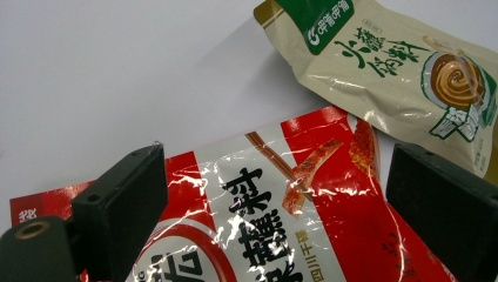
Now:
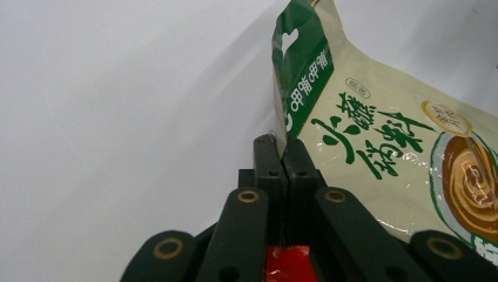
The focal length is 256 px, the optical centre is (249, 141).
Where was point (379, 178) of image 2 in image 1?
[383, 76]
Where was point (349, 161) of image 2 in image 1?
[361, 67]
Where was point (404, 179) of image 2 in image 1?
[402, 77]
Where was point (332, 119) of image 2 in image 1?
[350, 42]
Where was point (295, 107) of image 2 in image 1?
[321, 31]
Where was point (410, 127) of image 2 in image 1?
[410, 49]
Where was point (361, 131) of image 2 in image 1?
[371, 51]
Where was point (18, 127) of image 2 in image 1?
[125, 50]
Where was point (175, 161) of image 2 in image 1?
[233, 73]
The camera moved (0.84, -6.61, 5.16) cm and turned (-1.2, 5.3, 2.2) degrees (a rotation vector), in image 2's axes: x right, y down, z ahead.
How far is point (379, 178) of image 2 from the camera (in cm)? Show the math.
Same point in image 1: (383, 76)
Lens distortion: small
With the camera's turn undone = (383, 76) rotated by (1.2, -5.3, -2.2) degrees = (352, 69)
Shift in y = 69 - 178 = -109 px
Pixels from centre = 69 - 141 = -72 px
Depth = (focal length × move down - pixels from centre × move ahead) / shift = (256 × (-6.61) - (-72) × 5.16) / (-109) = (-1692.16 - (-371.52)) / (-109) = -1320.64 / (-109) = 12.1 cm
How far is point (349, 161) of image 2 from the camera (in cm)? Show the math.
Same point in image 1: (361, 67)
Lens distortion: small
With the camera's turn undone = (361, 67) rotated by (1.2, -5.3, -2.2) degrees = (332, 60)
Shift in y = 60 - 161 = -101 px
Pixels from centre = 60 - 141 = -81 px
Depth = (focal length × move down - pixels from centre × move ahead) / shift = (256 × (-6.61) - (-81) × 5.16) / (-101) = (-1692.16 - (-417.96)) / (-101) = -1274.2 / (-101) = 12.6 cm
